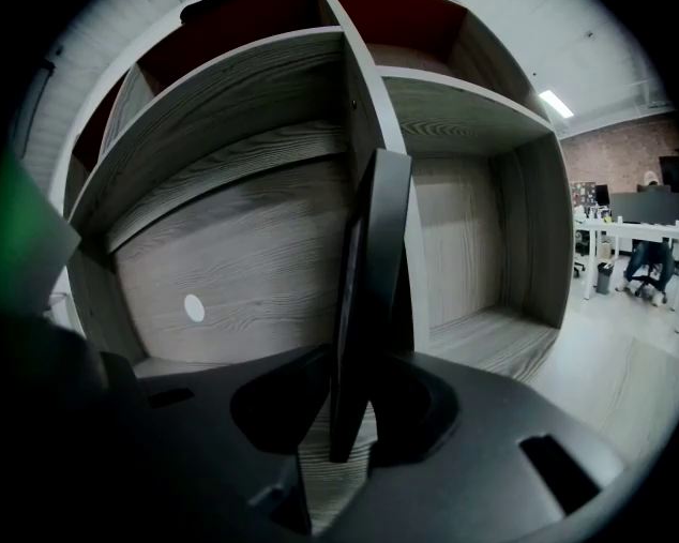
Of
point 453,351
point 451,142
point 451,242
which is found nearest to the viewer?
point 451,142

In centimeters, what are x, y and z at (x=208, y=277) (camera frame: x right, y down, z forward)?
(-20.7, 1.1, 21.6)

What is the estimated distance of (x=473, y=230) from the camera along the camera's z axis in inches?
8.44

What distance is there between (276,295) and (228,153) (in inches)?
8.33

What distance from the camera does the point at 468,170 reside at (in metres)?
0.195

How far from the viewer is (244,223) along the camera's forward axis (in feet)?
0.667

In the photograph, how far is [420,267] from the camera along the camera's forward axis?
84 mm

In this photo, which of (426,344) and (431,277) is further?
(431,277)

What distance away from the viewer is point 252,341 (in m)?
0.236

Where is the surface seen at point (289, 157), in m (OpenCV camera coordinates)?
(-0.065, -0.146, 0.178)

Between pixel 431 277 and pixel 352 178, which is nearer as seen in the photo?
pixel 352 178

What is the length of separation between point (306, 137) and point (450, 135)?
175mm

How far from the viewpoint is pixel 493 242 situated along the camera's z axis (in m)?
0.218

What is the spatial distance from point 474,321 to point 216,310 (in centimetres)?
43.2

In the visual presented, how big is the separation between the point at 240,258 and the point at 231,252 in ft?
0.055

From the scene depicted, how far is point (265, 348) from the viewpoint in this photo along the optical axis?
239 mm

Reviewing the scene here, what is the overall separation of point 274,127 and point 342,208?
0.143 m

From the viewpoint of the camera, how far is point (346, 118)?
14.3cm

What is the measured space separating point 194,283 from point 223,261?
0.248 feet

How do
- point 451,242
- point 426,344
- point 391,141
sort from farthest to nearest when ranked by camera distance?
1. point 451,242
2. point 426,344
3. point 391,141

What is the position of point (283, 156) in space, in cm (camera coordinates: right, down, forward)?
(-7.3, -14.7, 17.7)

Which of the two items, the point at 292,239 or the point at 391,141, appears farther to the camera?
the point at 292,239

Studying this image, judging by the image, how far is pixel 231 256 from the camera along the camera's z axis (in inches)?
8.33
